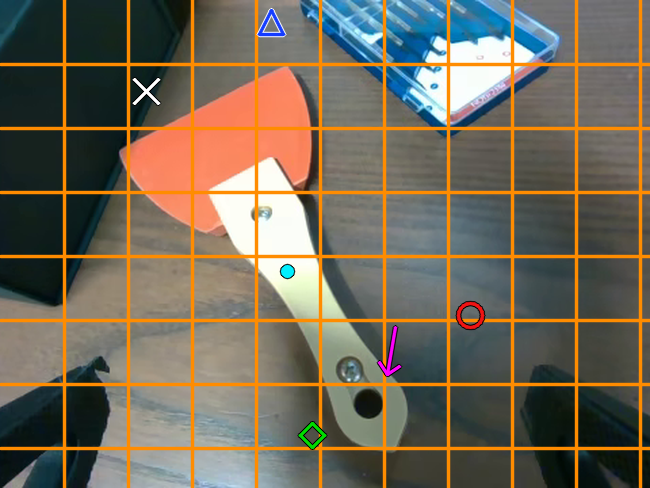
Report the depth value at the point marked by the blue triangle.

Around 262mm.

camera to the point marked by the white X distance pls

Its depth is about 246mm.

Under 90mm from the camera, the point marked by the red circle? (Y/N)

N

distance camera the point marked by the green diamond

164mm, roughly.

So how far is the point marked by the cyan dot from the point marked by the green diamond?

Around 63mm, point to point.

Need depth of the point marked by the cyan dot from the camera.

Maybe 176mm.

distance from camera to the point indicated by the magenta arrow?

Looks like 155mm.

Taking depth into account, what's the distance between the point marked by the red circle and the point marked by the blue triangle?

About 204mm apart.

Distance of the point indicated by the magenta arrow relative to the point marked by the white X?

Somewhere around 203mm.

